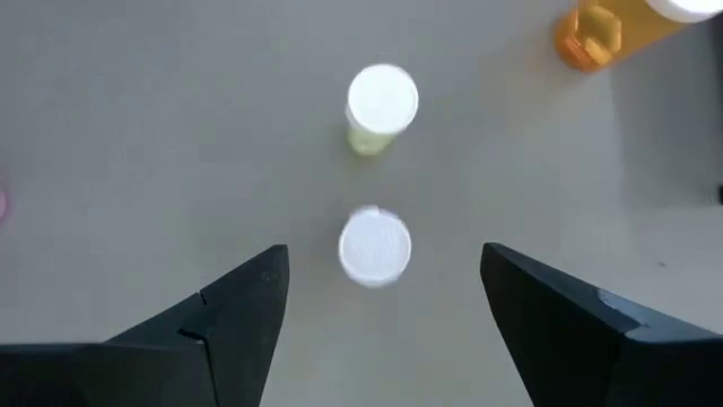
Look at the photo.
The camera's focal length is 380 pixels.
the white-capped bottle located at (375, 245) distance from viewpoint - 12 centimetres
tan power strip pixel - tan power strip not found
